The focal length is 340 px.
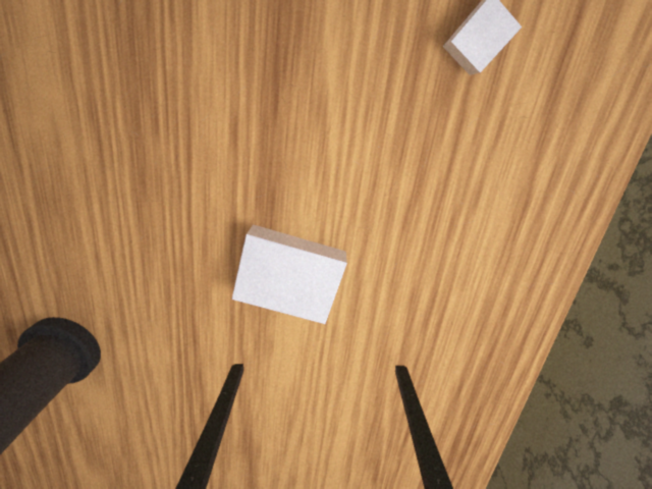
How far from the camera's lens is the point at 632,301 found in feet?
1.675

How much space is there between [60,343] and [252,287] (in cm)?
24.9

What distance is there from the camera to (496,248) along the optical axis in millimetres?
366

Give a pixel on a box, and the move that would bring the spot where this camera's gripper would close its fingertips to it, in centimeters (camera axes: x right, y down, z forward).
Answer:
[288, 274], offset (-3.6, -2.5, 19.6)

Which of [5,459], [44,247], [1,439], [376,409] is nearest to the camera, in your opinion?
[1,439]

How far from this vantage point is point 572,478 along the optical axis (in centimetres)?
57.8

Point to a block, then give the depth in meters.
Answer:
[482, 36], 0.272 meters

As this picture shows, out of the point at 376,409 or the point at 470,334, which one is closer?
the point at 470,334

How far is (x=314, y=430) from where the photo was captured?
18.73 inches

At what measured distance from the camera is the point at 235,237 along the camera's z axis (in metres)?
0.369

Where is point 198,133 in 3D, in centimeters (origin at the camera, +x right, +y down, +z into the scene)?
(-12.5, -10.8, 32.9)

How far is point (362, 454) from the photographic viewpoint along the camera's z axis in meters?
0.492

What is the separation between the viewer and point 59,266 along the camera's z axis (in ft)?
1.272

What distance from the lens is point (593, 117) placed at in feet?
1.033

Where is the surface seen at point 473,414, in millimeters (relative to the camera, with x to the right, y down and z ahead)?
(200, 230, 457)

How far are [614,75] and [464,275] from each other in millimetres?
227

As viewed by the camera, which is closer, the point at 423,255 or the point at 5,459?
the point at 423,255

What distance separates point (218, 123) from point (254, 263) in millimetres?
141

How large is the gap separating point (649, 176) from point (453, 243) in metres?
0.391
